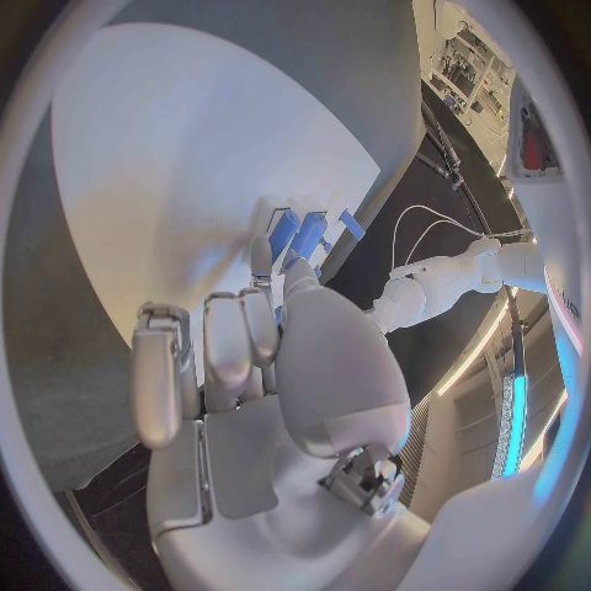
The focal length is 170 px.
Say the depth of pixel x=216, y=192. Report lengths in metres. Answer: about 0.078 m
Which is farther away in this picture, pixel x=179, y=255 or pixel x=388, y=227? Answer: pixel x=388, y=227
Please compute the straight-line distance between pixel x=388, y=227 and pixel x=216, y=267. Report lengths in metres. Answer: about 0.724 m
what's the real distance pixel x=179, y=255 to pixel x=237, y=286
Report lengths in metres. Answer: about 0.076 m
